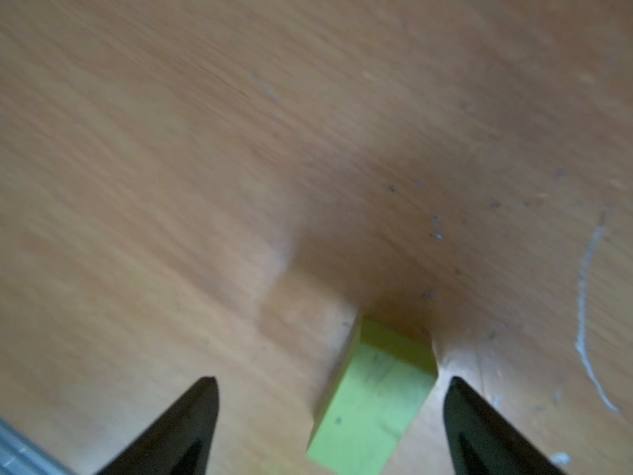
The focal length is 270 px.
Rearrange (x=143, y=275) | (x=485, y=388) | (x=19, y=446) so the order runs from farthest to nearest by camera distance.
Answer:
(x=19, y=446) > (x=143, y=275) > (x=485, y=388)

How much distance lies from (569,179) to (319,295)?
0.088 metres

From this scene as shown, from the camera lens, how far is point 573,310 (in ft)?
0.282

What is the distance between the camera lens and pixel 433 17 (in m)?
0.075

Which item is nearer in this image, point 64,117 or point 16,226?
point 64,117

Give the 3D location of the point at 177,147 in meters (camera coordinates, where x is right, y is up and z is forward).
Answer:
(-0.053, 0.032, 0.103)

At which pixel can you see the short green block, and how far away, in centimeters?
(376, 402), 9.7 centimeters

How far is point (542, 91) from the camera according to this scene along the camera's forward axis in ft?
0.239

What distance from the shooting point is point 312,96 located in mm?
87

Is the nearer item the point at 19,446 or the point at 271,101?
the point at 271,101

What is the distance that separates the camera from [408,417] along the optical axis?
0.096 m

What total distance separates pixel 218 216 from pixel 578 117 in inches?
4.70

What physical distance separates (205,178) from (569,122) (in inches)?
4.66

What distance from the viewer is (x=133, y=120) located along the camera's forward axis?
0.104 meters

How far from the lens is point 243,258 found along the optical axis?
0.109 m

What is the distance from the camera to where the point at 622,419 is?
9.1cm

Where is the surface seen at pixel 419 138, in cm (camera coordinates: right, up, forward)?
(3.3, 2.9, 8.3)

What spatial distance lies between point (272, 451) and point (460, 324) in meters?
0.112
